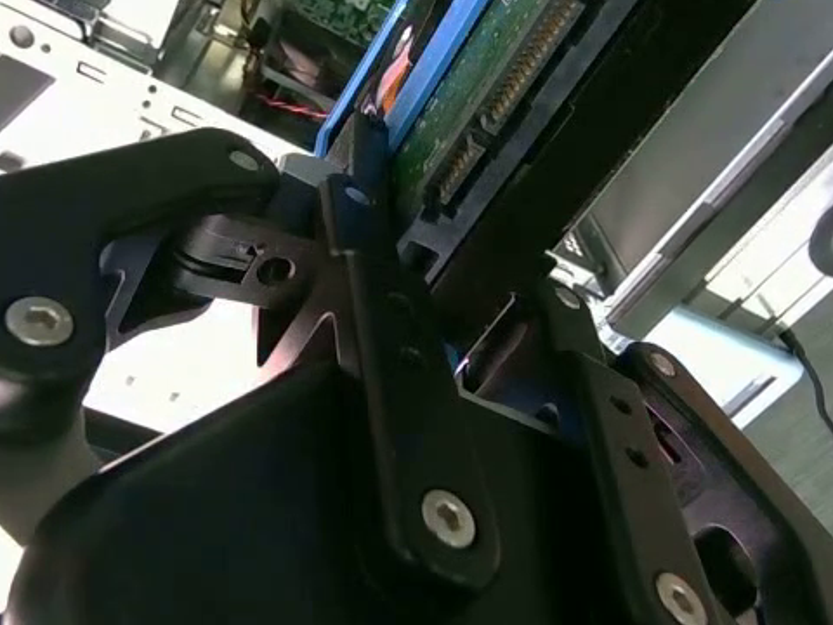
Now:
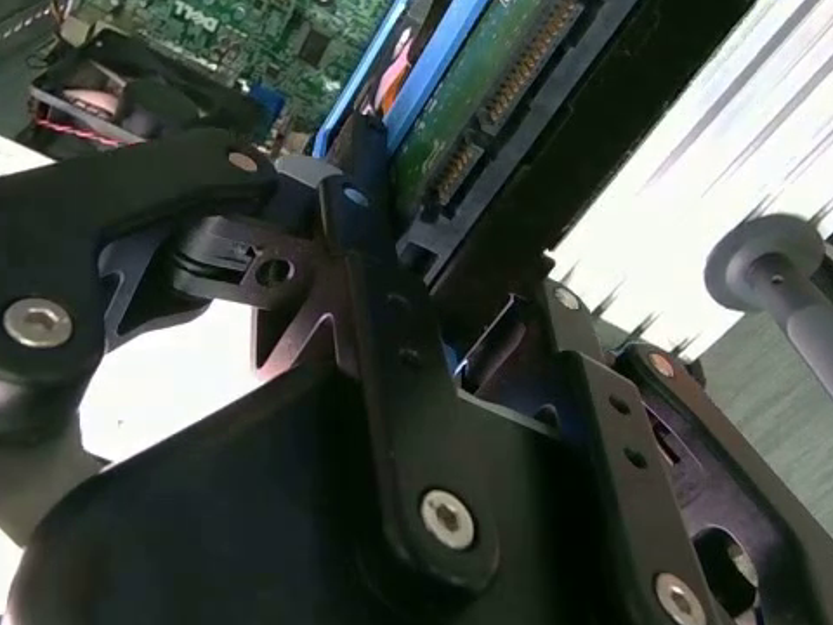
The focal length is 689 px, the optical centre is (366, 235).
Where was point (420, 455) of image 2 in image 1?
on the gripper
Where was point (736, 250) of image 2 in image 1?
out of view
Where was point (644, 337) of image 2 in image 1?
[746, 307]
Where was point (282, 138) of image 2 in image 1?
hidden
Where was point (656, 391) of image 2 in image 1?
on the gripper
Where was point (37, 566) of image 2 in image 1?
on the gripper
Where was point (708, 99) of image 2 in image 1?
out of view
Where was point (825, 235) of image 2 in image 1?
out of view
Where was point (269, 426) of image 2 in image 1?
on the gripper
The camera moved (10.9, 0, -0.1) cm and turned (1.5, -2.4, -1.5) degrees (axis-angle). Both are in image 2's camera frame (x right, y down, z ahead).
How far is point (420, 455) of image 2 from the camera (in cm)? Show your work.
Match in image 1: it moves with the camera, so can't triangulate
Depth by eye ≈ 7.1 cm
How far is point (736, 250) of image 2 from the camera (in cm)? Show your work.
Match in image 1: out of view, so can't triangulate
Depth by eye ≈ 48.8 cm
